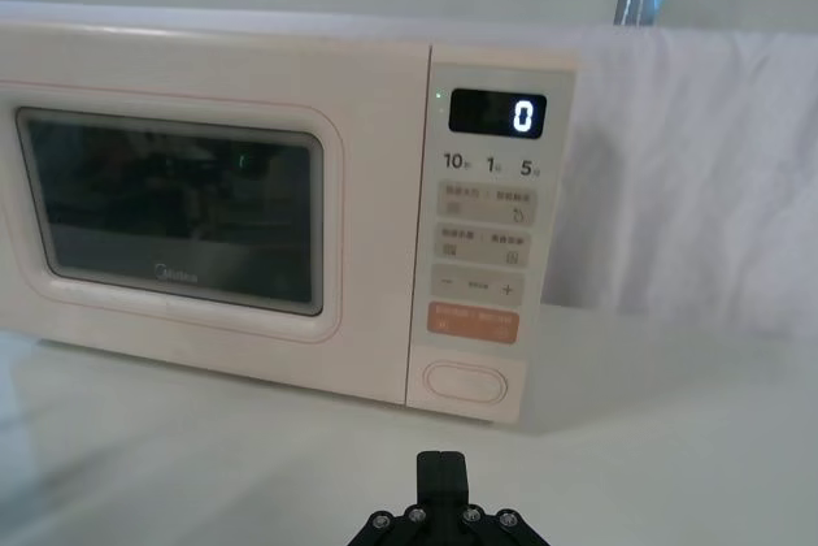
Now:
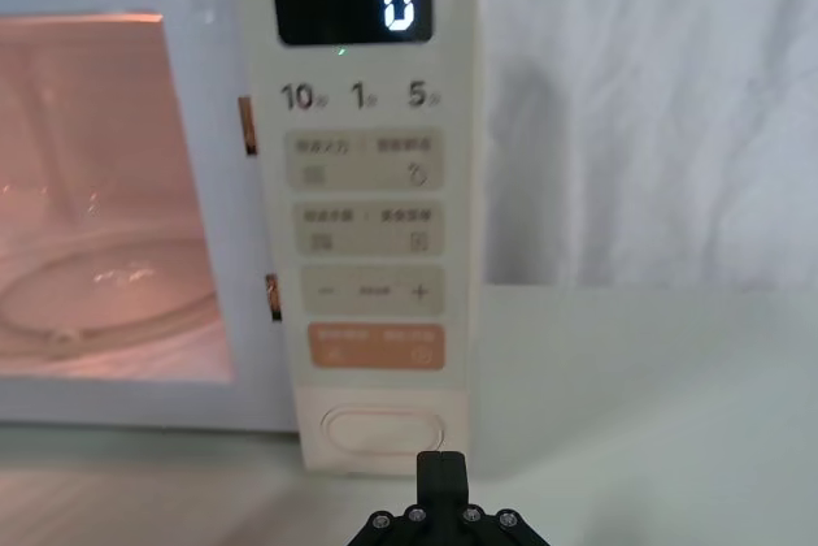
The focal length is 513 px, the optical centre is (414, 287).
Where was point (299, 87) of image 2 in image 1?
[454, 155]
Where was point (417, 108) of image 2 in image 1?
[525, 176]
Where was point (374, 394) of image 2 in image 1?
[464, 355]
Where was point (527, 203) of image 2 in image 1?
[581, 241]
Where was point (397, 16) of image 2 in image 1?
[521, 123]
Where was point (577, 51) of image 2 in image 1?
[638, 123]
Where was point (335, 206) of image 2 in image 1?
[463, 228]
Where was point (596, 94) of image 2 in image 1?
[650, 159]
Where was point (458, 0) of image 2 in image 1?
[559, 118]
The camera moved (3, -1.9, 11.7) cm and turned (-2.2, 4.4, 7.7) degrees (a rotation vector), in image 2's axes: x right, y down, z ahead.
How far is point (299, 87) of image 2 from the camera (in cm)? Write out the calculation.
Match in image 1: (454, 155)
Lens distortion: small
With the camera's turn undone = (454, 155) rotated by (2.2, -4.4, -7.7) degrees = (395, 132)
Disparity in x = 395 - 299 = 96 px
Pixels from centre = 395 - 414 = -19 px
Depth = (focal length * move right - pixels from centre * move ahead) / disparity = (513 * 3 - (-19) * 11.7) / 96 = (1539 - (-222.3)) / 96 = 1761.3 / 96 = 18.3 cm
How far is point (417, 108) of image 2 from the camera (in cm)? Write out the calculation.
Match in image 1: (525, 176)
Lens distortion: small
With the camera's turn undone = (525, 176) rotated by (2.2, -4.4, -7.7) degrees = (468, 146)
Disparity in x = 468 - 417 = 51 px
Pixels from centre = 468 - 414 = 54 px
Depth = (focal length * move right - pixels from centre * move ahead) / disparity = (513 * 3 - 54 * 11.7) / 51 = (1539 - 631.8) / 51 = 907.2 / 51 = 17.8 cm
